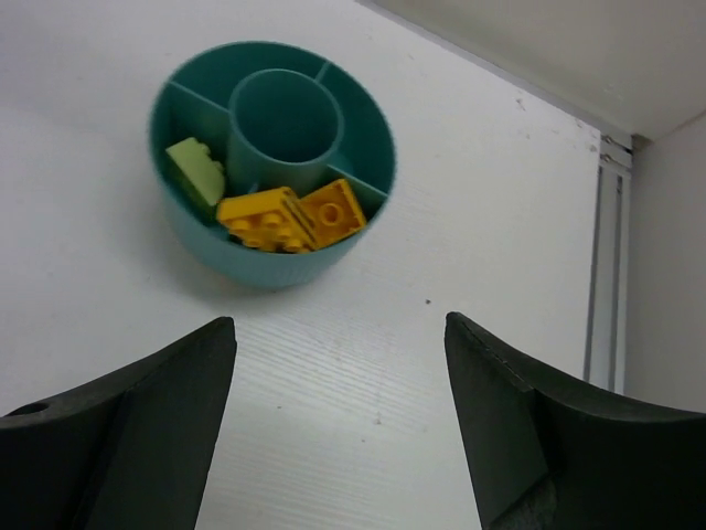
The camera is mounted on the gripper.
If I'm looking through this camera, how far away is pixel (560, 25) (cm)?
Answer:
It's 45.6 cm away.
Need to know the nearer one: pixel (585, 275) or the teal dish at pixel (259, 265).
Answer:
the teal dish at pixel (259, 265)
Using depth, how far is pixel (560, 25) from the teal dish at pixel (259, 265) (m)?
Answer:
Approximately 0.423 m.
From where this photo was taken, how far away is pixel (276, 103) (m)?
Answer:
Its depth is about 0.267 m.
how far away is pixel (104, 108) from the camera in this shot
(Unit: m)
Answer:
About 0.335 m from the camera.
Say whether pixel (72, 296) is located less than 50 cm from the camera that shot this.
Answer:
Yes
